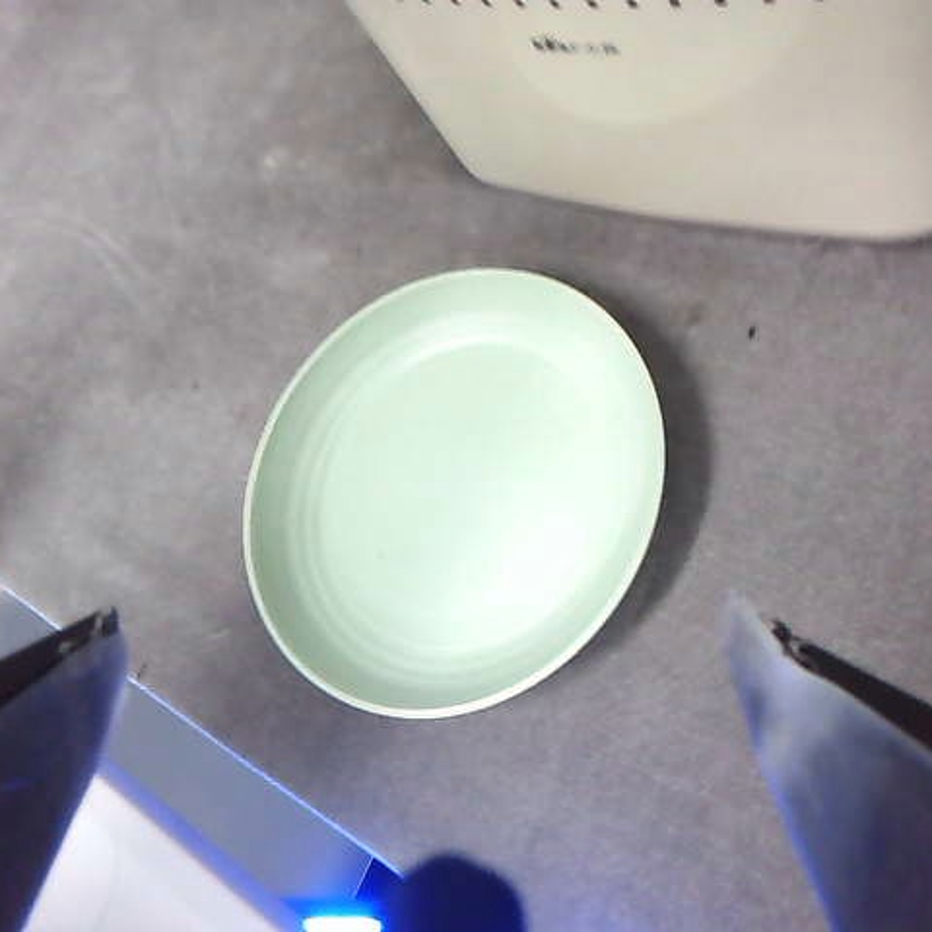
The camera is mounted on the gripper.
breadth of the plate = 197 mm
camera-to-toaster distance = 284 mm
distance camera to the plate = 387 mm
